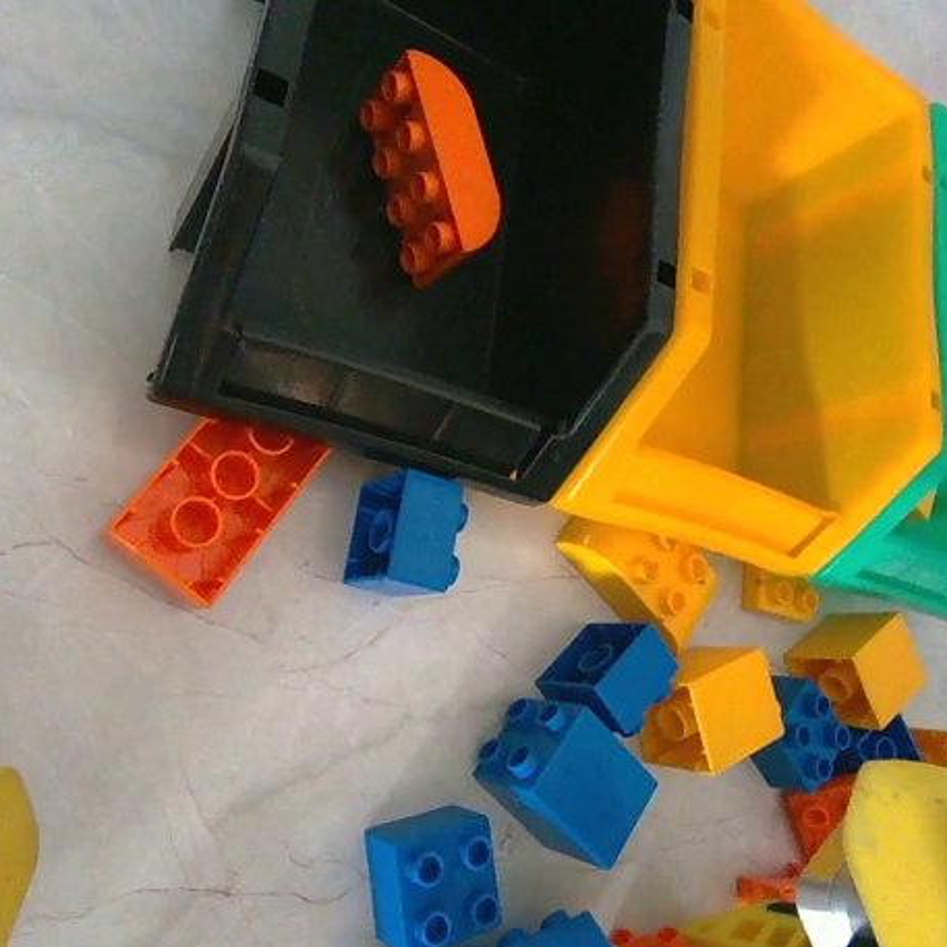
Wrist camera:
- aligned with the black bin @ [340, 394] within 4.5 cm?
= Yes
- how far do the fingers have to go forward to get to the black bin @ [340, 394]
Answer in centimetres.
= 13.3
